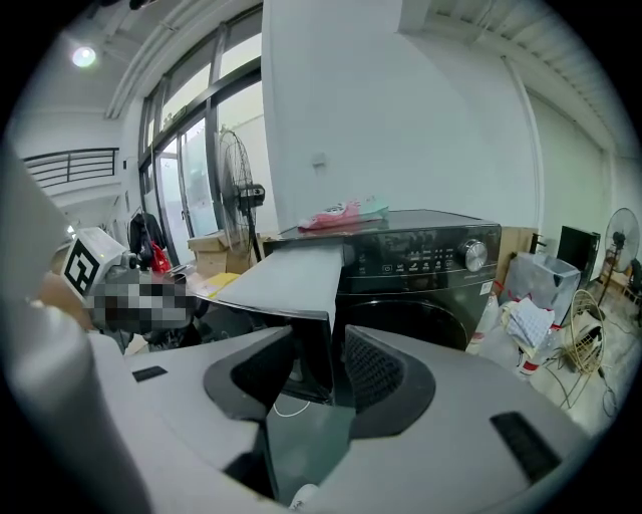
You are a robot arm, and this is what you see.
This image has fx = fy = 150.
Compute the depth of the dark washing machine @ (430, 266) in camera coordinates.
27.9 cm
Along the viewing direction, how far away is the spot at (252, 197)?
89.4 cm
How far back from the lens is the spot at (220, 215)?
164.7 cm
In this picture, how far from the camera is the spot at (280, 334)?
8.3 cm
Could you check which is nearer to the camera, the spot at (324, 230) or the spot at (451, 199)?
the spot at (324, 230)
